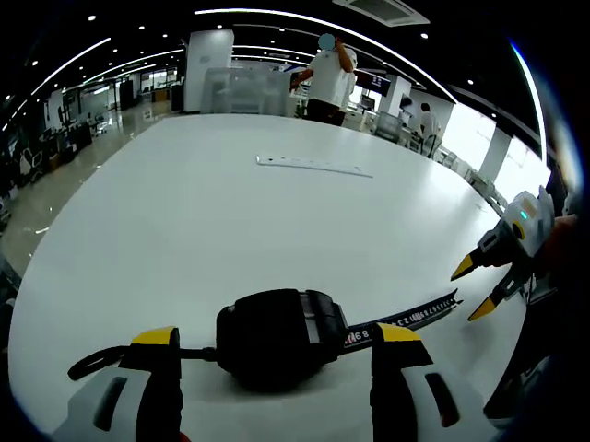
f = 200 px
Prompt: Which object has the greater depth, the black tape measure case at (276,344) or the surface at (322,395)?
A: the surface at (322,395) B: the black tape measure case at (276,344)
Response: A

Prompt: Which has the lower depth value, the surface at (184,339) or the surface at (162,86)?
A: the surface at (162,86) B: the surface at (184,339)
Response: B

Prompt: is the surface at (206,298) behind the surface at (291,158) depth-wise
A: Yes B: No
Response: B

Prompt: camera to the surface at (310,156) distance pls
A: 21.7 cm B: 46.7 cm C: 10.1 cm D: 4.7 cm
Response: B

